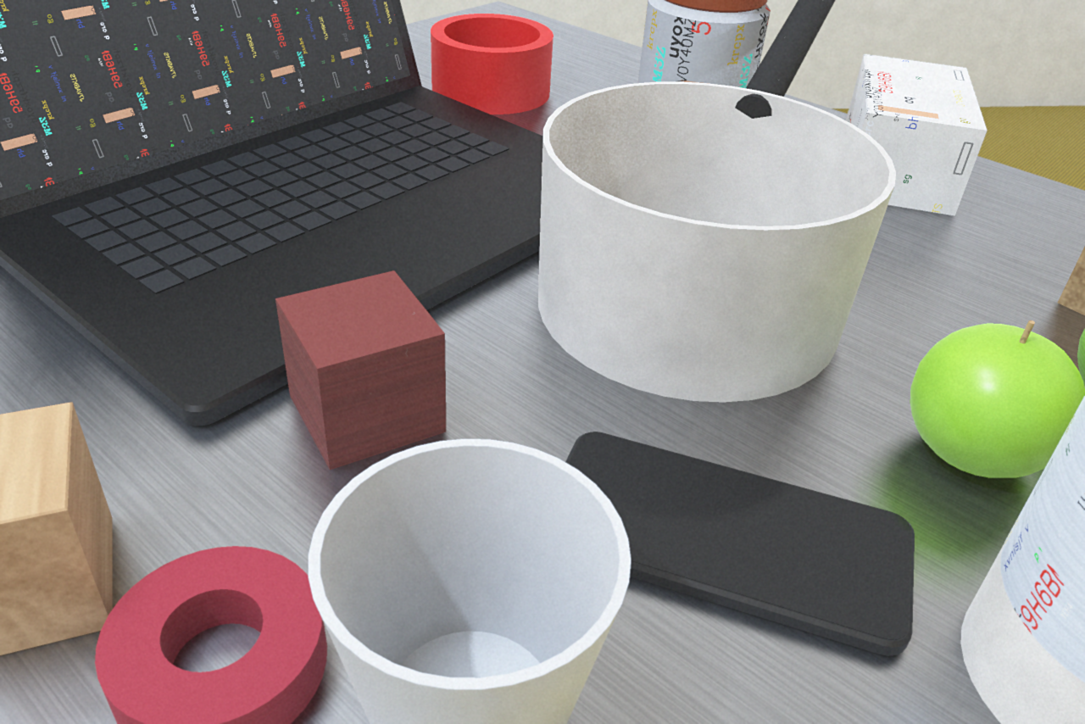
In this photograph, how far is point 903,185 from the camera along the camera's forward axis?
596mm

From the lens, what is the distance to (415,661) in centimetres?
30.3

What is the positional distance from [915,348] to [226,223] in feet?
1.27

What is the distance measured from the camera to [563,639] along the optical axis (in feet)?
0.95

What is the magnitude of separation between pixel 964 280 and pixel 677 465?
264mm

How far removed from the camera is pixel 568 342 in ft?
1.48

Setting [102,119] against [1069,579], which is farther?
[102,119]

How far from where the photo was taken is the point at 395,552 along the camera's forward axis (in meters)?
0.28

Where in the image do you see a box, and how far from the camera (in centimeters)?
(920,128), 57.2 centimeters

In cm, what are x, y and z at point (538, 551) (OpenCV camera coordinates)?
(-0.1, 6.1, 28.9)

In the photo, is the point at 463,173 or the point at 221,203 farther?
the point at 463,173

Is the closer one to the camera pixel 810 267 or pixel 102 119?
pixel 810 267

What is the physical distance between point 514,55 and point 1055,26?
9.838 feet

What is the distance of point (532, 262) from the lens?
20.56 inches

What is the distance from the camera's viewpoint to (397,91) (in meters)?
0.69

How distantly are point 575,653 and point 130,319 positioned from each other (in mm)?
314

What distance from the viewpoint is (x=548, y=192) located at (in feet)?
1.40

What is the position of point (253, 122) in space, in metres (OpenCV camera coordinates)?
(-0.196, -0.163, 0.607)
